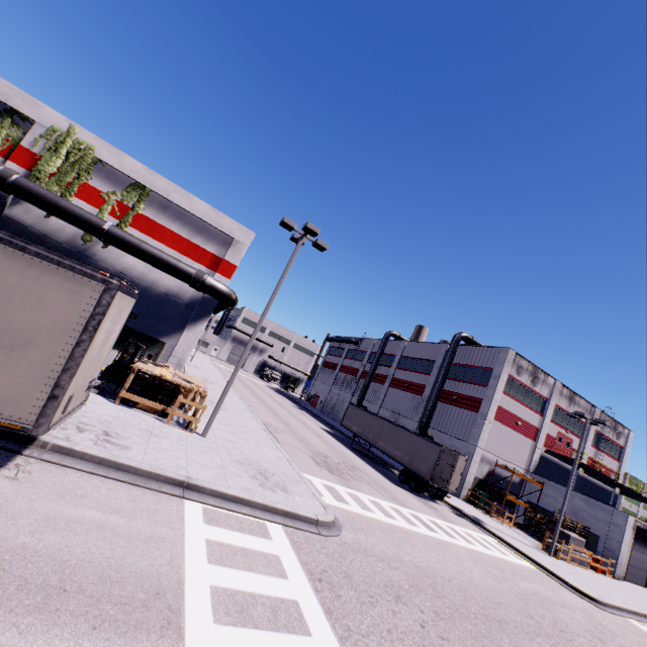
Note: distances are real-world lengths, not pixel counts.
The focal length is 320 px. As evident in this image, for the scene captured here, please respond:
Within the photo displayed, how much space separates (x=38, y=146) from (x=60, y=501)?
18781 millimetres

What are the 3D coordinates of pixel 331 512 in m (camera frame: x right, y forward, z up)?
(0.27, 11.32, -6.60)

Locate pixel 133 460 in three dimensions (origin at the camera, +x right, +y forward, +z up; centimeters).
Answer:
(-498, 850, -360)

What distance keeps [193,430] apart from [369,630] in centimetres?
911

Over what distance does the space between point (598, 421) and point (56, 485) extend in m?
29.8

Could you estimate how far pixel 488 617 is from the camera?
959 centimetres

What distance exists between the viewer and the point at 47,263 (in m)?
5.27

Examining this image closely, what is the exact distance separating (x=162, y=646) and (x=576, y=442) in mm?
44848

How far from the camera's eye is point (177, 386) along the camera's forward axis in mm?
14523

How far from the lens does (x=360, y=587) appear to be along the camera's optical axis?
8.00m

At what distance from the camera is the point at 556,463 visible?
1366 inches

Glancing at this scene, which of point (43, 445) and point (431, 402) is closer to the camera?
point (43, 445)

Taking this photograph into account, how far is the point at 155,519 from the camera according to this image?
7004 mm

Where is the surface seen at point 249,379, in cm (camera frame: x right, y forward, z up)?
(-1395, 6072, -1053)

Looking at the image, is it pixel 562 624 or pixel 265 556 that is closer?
pixel 265 556

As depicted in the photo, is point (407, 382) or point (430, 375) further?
point (407, 382)

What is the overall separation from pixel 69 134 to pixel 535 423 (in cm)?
4370

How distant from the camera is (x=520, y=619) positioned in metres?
10.4

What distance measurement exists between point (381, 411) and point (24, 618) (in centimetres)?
4252

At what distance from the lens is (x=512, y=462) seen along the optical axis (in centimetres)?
3197

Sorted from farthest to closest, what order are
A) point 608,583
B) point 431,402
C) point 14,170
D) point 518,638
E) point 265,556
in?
point 431,402 > point 608,583 > point 14,170 > point 518,638 > point 265,556

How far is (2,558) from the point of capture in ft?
15.0

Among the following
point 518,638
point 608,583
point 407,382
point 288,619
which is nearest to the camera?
point 288,619
